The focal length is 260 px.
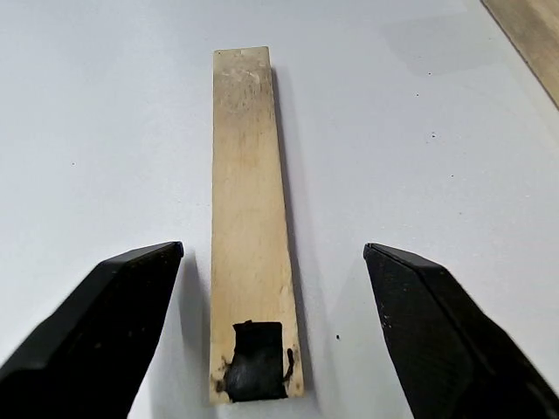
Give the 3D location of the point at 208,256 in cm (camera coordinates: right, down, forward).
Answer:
(-2.9, 1.1, 10.7)

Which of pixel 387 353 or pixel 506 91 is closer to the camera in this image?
pixel 387 353

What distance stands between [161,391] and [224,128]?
0.101 metres

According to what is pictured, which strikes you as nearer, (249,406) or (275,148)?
(249,406)

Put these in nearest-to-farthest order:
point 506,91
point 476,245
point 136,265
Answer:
point 136,265, point 476,245, point 506,91

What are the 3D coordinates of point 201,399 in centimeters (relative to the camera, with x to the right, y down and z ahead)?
(-2.5, 5.6, 8.7)

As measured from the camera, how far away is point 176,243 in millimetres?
95

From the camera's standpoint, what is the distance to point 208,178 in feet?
0.397

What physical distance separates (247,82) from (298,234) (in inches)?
2.92

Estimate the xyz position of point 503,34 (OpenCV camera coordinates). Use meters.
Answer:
(0.134, -0.116, 0.156)

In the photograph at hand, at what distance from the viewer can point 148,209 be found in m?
0.116

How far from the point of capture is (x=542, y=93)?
0.139 m

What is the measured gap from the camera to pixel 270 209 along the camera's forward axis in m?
0.099

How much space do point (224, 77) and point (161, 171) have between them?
0.173 feet

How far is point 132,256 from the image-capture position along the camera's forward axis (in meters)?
0.075

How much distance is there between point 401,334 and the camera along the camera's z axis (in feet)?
0.242

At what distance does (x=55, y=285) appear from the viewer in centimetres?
10.5

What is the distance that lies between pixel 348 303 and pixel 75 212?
121 millimetres

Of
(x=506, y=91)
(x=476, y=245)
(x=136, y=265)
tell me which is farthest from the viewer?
(x=506, y=91)

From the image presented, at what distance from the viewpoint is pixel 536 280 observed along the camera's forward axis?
0.102 meters

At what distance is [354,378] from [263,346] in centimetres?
3.4

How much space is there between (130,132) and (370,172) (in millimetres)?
117
